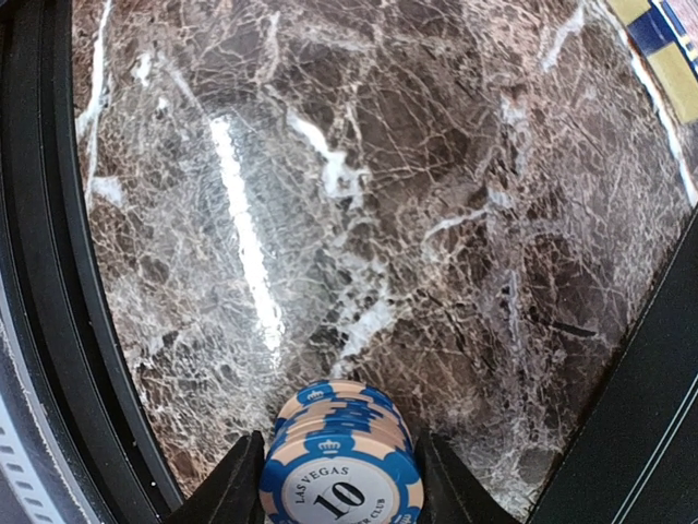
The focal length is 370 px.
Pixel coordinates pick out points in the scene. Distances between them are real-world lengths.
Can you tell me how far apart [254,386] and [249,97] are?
85 millimetres

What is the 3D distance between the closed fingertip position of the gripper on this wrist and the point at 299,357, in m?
0.029

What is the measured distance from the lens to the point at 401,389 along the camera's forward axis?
103 mm

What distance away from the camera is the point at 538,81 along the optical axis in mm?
91

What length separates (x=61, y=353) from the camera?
0.112 metres

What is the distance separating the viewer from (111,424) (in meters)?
0.113

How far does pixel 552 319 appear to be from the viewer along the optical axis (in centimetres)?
9.7

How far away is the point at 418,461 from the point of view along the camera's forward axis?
3.31 inches

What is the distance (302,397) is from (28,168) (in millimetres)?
131

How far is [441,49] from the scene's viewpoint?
9.2 centimetres

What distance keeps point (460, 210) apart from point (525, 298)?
0.104ft

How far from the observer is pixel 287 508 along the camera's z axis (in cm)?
7.4

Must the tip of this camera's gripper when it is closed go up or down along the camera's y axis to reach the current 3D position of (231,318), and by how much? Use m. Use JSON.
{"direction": "up", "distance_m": 0.036}

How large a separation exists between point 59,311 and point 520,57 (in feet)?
0.578

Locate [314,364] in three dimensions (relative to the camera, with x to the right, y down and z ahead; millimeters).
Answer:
(-7, 29, 104)

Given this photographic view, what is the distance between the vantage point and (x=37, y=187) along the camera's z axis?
106 millimetres

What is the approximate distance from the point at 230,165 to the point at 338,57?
4.4 cm

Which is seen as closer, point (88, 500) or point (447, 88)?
point (447, 88)

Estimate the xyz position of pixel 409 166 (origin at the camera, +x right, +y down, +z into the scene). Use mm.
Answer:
(19, -26, 97)

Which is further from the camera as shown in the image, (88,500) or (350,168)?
(88,500)

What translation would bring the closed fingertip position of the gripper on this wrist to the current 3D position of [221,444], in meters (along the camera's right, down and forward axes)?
(-0.039, 0.008, 0.016)

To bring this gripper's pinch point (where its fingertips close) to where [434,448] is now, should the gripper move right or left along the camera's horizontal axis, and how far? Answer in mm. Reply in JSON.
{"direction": "right", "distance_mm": 22}

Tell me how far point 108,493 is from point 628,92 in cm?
24.9

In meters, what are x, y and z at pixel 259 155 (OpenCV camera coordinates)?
(-0.022, -0.030, 0.100)
